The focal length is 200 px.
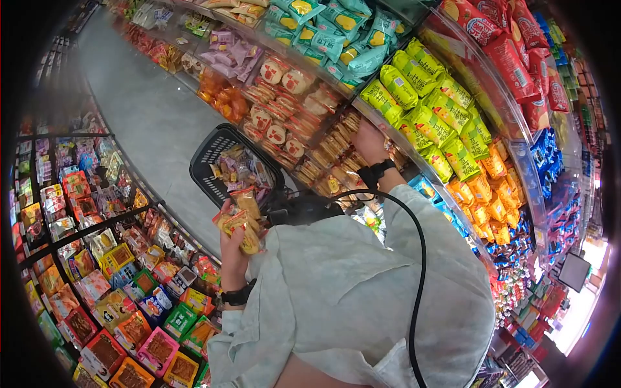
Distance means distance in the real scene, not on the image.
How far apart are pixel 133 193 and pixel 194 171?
96.9cm

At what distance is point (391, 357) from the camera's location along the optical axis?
0.387ft

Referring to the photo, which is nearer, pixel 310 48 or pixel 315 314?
pixel 315 314

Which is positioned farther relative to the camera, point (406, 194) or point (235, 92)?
point (235, 92)

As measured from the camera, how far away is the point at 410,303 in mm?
189

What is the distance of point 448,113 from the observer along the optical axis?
1.014ft

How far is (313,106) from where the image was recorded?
0.547 meters

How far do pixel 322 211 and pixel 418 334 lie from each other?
0.387 m

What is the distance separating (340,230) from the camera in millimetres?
423

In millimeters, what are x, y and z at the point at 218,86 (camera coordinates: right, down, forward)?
(-413, -468, 690)

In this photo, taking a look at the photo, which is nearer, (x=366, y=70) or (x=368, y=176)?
(x=366, y=70)

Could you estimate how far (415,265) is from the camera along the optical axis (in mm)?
233

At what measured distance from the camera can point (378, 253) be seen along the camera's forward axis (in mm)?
272

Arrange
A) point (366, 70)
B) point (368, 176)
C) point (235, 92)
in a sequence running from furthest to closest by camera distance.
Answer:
point (235, 92), point (368, 176), point (366, 70)

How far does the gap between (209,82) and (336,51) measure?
24.45 inches

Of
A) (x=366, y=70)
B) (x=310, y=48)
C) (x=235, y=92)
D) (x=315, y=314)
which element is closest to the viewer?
(x=315, y=314)

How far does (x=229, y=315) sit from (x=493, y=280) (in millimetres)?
998

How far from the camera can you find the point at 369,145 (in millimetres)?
478

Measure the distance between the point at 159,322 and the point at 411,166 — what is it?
1589mm

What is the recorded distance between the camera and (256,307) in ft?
0.890

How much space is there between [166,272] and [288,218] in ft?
3.956

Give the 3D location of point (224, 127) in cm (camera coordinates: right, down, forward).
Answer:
(-48.6, -36.8, 94.7)

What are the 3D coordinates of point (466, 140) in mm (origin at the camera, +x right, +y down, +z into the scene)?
(339, -123, 336)
